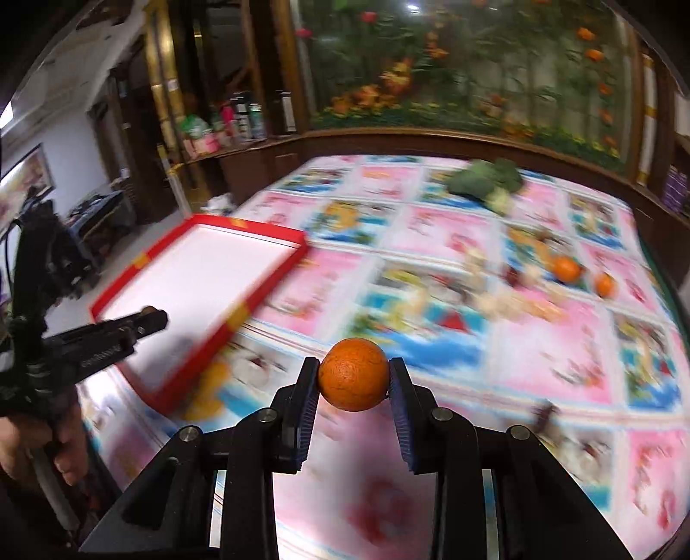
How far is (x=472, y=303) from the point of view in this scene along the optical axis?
0.793 feet

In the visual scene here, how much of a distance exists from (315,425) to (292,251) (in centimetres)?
19.5

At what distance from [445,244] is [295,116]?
1.396m

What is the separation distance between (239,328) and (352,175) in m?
0.412

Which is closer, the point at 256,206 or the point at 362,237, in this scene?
the point at 362,237

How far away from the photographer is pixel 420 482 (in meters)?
0.137

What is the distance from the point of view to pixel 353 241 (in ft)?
1.129

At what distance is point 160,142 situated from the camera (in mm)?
2465

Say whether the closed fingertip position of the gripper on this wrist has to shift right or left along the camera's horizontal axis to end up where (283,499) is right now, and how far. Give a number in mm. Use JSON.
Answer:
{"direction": "left", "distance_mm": 46}

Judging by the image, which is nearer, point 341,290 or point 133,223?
point 341,290

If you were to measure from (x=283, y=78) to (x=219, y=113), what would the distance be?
0.756m

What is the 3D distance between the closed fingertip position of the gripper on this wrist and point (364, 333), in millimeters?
105

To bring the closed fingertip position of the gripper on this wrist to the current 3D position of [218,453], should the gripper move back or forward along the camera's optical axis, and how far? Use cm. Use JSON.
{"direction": "back", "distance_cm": 7.1}

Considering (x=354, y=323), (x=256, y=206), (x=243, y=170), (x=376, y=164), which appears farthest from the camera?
(x=243, y=170)

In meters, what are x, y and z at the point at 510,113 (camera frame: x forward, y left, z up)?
(0.840, -0.732, 0.845)

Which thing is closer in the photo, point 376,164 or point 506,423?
point 506,423

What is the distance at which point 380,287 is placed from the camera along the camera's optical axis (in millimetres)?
273

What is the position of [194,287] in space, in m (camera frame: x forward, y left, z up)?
(0.301, 0.203, 0.011)

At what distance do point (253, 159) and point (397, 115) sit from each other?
33.31 inches

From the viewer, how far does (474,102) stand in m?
0.894

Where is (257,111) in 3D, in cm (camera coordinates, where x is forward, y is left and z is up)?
(132.3, 60.5, 118.4)

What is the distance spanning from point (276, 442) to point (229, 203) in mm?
1966

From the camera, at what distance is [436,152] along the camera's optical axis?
41.69 inches

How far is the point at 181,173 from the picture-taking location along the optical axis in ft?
5.574

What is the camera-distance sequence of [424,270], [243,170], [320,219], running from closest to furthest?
[424,270] → [320,219] → [243,170]

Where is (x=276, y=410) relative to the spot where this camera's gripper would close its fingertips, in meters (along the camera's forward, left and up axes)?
(-0.053, 0.025, 0.000)

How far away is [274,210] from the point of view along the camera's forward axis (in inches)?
17.61
